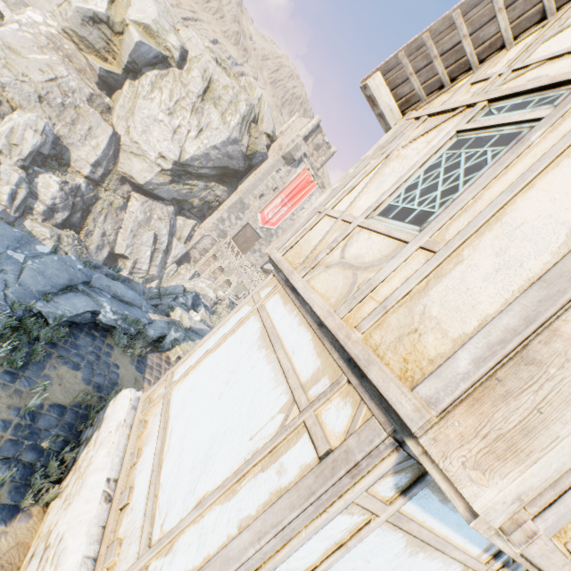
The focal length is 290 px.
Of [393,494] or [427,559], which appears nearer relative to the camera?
[393,494]

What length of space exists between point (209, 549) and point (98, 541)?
62.4 inches

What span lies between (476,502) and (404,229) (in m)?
2.02

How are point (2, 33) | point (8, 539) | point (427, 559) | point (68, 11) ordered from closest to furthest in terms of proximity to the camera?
1. point (427, 559)
2. point (8, 539)
3. point (2, 33)
4. point (68, 11)

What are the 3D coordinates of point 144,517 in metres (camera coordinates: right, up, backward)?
(-1.31, -2.15, -2.64)

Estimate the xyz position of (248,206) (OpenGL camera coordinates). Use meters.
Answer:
(-4.36, 9.29, -33.59)

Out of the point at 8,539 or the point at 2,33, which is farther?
the point at 2,33

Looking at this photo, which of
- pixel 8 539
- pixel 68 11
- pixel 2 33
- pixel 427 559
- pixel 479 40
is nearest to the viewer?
pixel 427 559

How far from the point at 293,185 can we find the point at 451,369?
35206 mm

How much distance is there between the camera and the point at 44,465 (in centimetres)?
375

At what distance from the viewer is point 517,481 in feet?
3.59

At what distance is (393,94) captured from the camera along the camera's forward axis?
460cm

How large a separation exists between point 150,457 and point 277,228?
34.8 meters

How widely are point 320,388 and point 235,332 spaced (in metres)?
1.92

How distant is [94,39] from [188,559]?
35986mm

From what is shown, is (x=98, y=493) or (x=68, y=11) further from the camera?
(x=68, y=11)

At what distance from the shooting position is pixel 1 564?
9.36ft

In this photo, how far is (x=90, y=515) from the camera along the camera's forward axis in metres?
2.86

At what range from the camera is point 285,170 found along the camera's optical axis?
3331cm

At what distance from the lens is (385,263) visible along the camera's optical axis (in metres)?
2.44

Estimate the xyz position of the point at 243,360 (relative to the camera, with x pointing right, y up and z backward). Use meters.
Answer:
(-0.49, -0.87, -3.30)

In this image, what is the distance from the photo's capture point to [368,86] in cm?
446

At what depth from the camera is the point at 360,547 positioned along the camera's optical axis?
2066 millimetres
